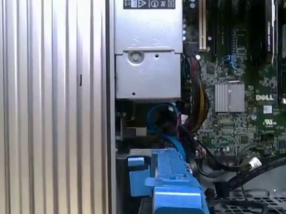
Depth of the motherboard @ (251, 130) from the viewer?
[A] 78.2 cm [B] 10.2 cm [C] 20.1 cm [D] 39.6 cm
D
Give the depth of the surface at (253, 126) relative to the camera.
[A] 39.6 cm [B] 69.5 cm [C] 121.8 cm [D] 22.6 cm
A
Please tell me the depth of the surface at (220, 17) as seen from the camera.
[A] 12.8 cm [B] 22.6 cm [C] 70.5 cm [D] 39.9 cm
D
Estimate the camera's range to the surface at (134, 54).
[A] 54.6 cm [B] 26.1 cm [C] 6.0 cm [D] 12.5 cm
B
Estimate the camera's range to the surface at (175, 37).
[A] 108.5 cm [B] 222.1 cm [C] 25.9 cm [D] 53.0 cm
C
distance from camera to the surface at (148, 55)?
[A] 45.7 cm [B] 80.1 cm [C] 26.1 cm
C
Of the surface at (122, 185) and the surface at (35, 44), which is a longer way from the camera?
[A] the surface at (122, 185) [B] the surface at (35, 44)
B
